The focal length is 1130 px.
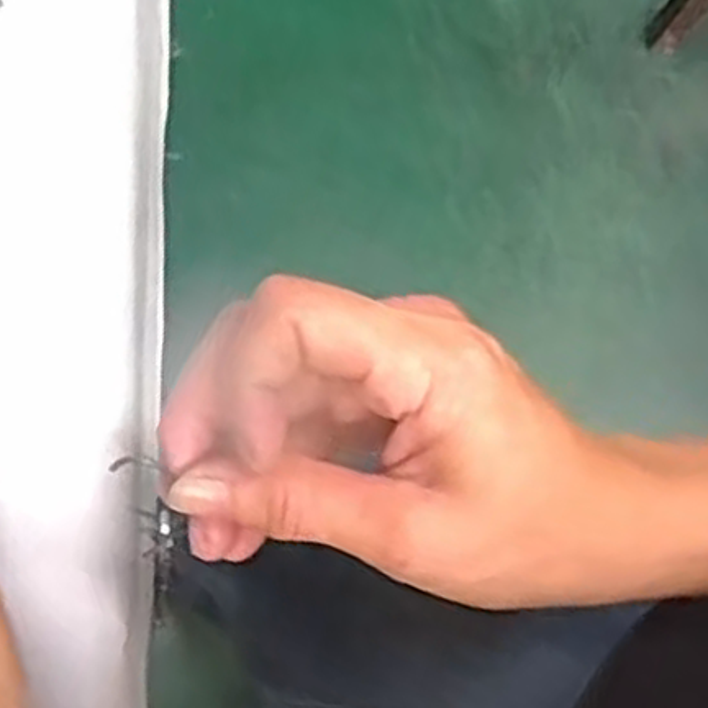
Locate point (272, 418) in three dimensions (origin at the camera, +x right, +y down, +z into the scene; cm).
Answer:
(-1.8, 1.5, 25.2)

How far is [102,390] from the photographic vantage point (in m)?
0.374

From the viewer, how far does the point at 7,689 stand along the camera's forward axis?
23.0 cm

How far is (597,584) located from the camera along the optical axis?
27.9 centimetres

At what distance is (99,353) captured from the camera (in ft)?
1.247

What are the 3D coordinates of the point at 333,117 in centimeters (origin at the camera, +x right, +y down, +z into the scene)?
(-2.6, -24.4, 120.5)

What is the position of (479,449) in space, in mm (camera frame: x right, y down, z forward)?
(27, 22, 258)

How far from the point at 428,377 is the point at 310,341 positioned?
0.027m

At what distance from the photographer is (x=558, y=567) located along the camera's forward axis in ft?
0.895

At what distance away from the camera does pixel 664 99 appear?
1.338 metres

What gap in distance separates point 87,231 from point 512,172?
0.899 m

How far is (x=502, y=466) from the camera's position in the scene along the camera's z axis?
0.260m

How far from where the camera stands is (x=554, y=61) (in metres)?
1.312

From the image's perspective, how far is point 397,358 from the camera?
0.830 ft

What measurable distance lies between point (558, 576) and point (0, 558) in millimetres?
163
